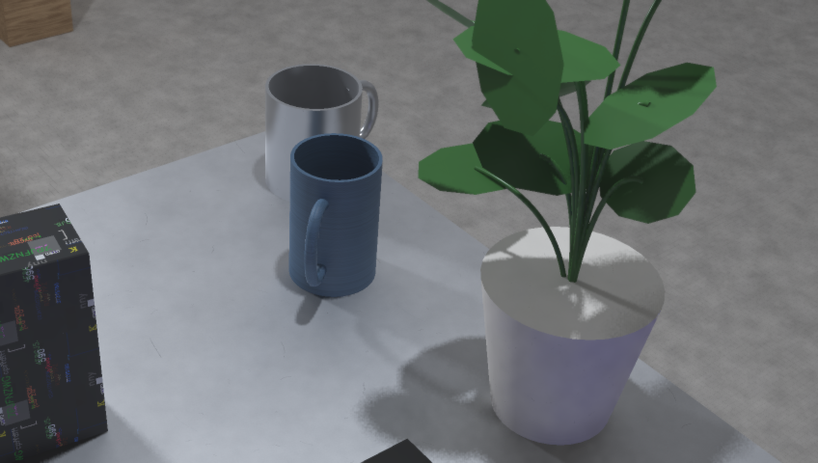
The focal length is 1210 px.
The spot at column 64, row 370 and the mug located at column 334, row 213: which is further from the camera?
mug located at column 334, row 213
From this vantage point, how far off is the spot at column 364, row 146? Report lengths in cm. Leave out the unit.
100.8
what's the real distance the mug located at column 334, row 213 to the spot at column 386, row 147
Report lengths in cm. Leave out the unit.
193.1
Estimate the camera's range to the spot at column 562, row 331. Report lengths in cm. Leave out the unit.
81.6
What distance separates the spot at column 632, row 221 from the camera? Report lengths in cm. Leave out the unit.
270.3
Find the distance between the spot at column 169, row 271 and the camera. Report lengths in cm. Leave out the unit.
103.2
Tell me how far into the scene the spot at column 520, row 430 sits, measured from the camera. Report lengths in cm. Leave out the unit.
89.6
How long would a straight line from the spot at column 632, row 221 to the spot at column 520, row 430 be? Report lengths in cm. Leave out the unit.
186.2
